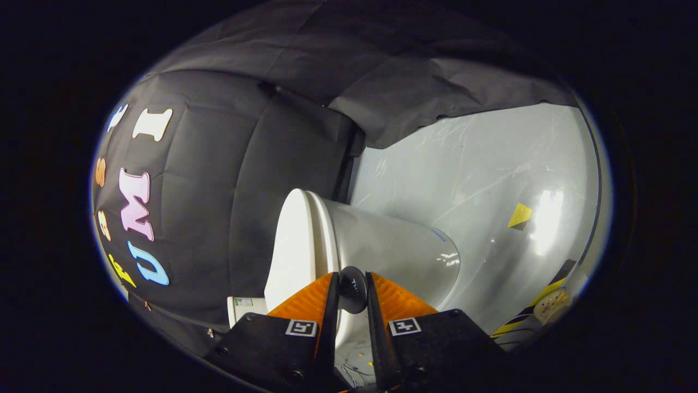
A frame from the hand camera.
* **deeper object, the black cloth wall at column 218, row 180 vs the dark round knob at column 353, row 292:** black cloth wall
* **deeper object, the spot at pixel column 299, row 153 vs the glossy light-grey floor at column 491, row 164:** spot at pixel column 299, row 153
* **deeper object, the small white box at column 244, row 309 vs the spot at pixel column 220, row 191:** spot at pixel column 220, row 191
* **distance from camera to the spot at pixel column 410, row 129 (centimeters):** 62
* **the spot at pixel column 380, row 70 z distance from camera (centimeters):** 45
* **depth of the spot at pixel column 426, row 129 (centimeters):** 52
